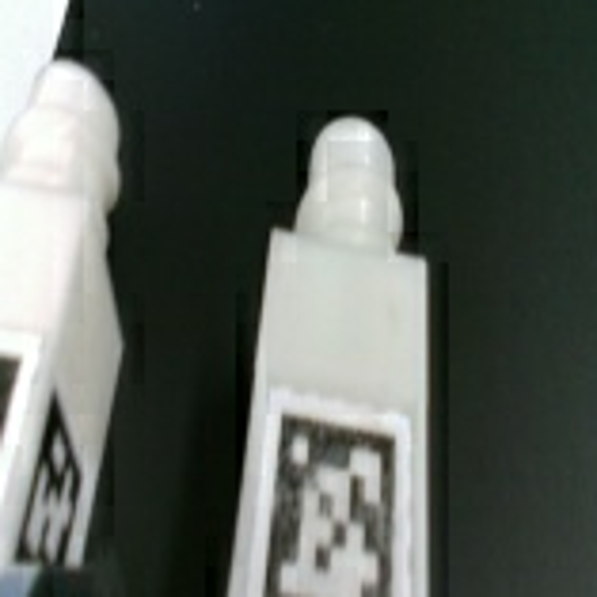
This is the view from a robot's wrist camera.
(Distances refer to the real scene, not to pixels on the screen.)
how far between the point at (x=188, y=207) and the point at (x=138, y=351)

approx. 2.7 cm

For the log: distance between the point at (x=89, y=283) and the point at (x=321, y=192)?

approx. 4.7 cm

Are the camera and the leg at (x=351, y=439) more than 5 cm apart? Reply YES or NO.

YES

